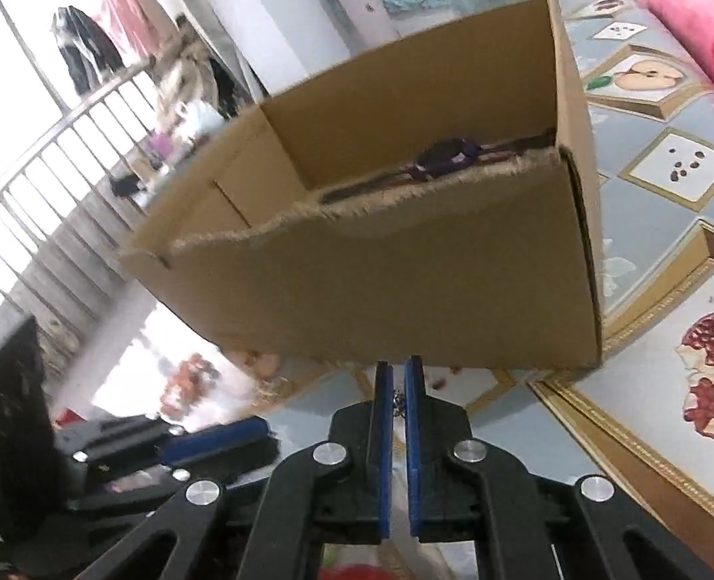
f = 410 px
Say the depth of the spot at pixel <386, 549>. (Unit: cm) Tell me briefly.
15.6 cm.
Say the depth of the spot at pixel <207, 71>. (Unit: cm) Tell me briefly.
184.0 cm.
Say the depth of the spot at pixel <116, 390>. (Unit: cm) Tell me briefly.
38.9 cm.
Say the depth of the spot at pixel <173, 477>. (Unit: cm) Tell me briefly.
16.2 cm.
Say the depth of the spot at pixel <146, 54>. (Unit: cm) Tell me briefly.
198.6 cm.
